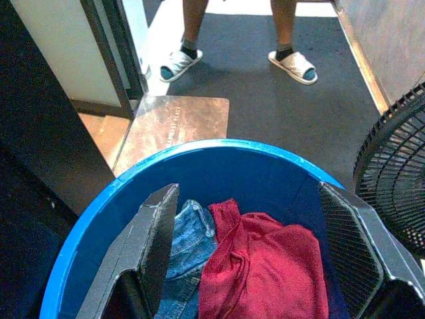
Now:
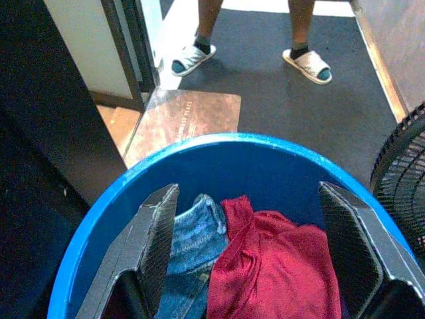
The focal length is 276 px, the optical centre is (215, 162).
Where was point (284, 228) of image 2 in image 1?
[271, 229]
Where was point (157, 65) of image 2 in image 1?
[145, 72]
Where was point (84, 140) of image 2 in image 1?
[69, 153]
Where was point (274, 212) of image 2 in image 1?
[261, 213]
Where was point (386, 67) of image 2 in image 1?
[369, 65]
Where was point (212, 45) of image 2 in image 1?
[198, 50]
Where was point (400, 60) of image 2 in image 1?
[381, 58]
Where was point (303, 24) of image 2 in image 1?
[287, 25]
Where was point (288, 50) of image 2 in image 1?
[273, 52]
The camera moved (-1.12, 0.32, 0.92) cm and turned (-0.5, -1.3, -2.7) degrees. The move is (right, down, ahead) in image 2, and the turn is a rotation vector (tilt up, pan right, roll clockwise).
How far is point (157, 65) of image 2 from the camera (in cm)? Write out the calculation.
In image 1: (145, 72)
Lens distortion: small
Corrected for the turn = (145, 72) rotated by (0.5, 1.3, 2.7) degrees = (156, 67)
Shift in y = 67 - 65 = 2 px, too small to triangulate
Depth ≈ 113.3 cm
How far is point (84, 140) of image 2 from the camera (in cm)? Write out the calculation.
In image 1: (69, 153)
Lens distortion: small
Corrected for the turn = (69, 153) rotated by (0.5, 1.3, 2.7) degrees = (77, 144)
Shift in x = 77 - 84 = -7 px, too small to triangulate
Depth ≈ 29.5 cm
